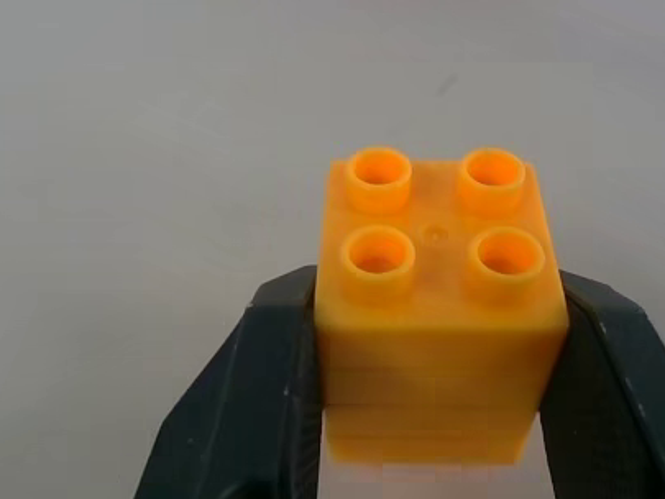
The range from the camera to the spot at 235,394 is 6.6 cm.
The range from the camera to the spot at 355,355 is 8.3 cm.
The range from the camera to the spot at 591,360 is 7.0 cm.
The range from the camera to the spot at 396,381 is 8.6 cm.
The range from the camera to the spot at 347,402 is 9.1 cm.
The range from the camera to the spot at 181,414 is 6.7 cm.
